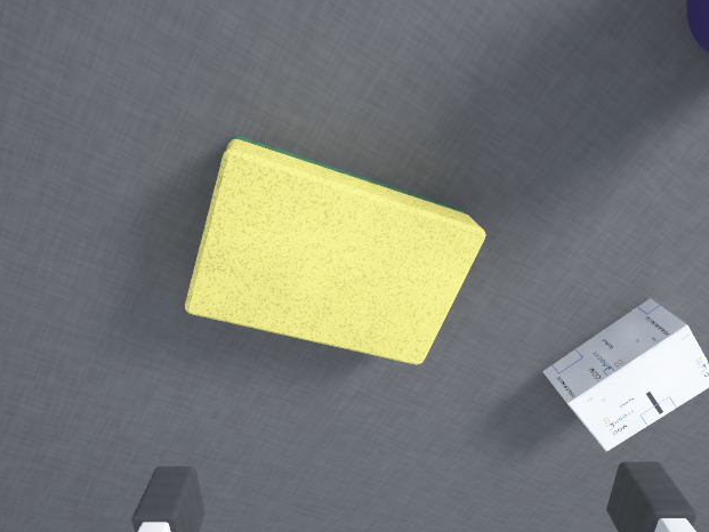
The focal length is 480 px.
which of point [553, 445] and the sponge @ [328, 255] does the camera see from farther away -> point [553, 445]
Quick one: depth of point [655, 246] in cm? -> approx. 25.9 cm
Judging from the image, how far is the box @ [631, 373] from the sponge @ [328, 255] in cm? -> approx. 17.8 cm
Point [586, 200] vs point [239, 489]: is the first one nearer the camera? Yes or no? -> yes
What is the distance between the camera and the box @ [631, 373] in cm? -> approx. 25.6 cm
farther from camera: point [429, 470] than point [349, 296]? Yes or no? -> yes
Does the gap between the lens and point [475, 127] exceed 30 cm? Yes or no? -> no
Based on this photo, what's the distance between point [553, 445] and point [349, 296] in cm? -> approx. 19.7 cm
